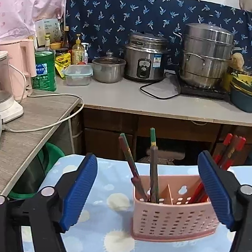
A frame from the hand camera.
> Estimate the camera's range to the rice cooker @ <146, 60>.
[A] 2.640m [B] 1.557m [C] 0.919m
[C] 0.919m
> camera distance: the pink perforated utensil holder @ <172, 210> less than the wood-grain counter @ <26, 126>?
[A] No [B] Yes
[B] Yes
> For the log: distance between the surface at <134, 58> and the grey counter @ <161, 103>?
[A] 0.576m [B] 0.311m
[B] 0.311m
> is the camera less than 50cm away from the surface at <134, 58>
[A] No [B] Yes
[A] No
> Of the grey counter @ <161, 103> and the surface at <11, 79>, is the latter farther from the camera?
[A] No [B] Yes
[A] No
